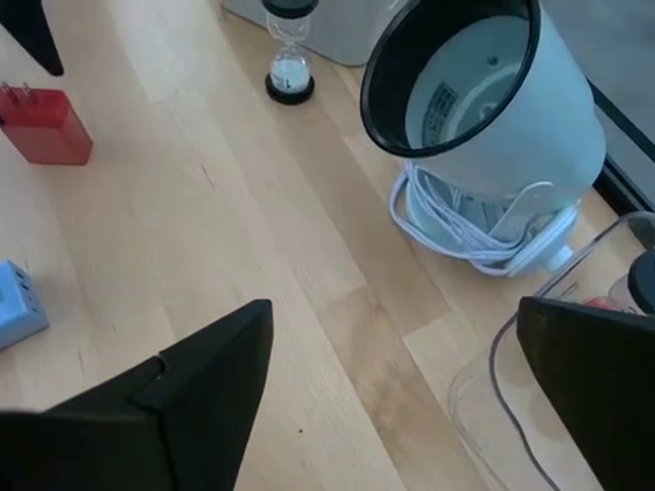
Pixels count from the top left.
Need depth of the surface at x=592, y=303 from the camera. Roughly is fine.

31 cm

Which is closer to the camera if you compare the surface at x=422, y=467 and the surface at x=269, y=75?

The surface at x=422, y=467

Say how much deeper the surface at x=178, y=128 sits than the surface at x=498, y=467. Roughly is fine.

11 cm

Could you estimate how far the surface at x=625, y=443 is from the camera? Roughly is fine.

7 cm

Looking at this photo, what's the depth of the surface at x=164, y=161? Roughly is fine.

38 cm

